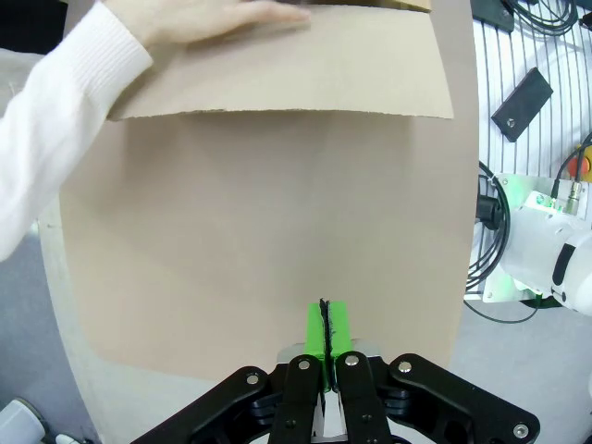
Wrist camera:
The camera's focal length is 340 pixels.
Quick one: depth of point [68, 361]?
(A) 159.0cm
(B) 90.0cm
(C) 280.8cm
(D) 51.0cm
(A) 159.0cm

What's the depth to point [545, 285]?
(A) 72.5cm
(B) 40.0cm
(B) 40.0cm

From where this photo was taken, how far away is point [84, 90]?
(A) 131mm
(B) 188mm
(B) 188mm

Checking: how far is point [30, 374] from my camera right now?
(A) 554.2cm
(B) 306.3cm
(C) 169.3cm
(C) 169.3cm

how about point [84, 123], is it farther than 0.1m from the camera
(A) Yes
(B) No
(A) Yes

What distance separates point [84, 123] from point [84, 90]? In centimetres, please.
2.5cm

